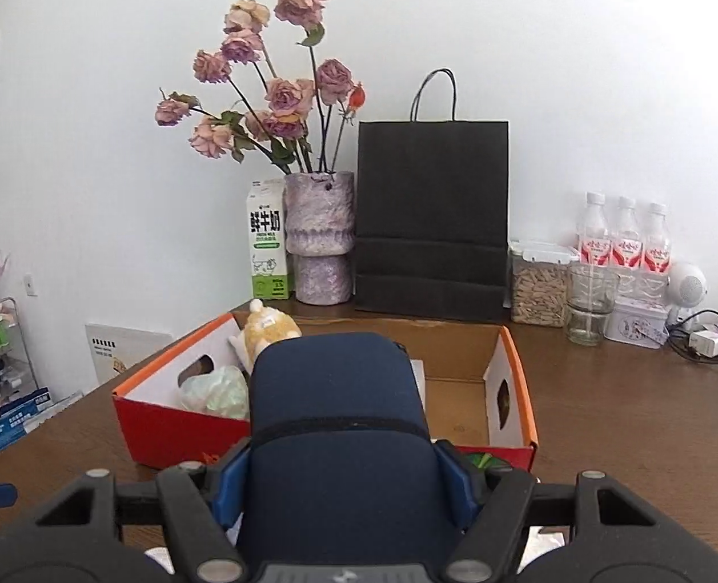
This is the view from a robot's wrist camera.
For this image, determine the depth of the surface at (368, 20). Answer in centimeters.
72.1cm
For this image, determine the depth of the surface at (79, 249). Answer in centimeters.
114.3cm
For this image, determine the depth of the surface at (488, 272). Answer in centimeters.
66.1cm
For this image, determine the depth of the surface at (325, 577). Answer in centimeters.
4.9cm
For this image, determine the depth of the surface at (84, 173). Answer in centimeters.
105.9cm
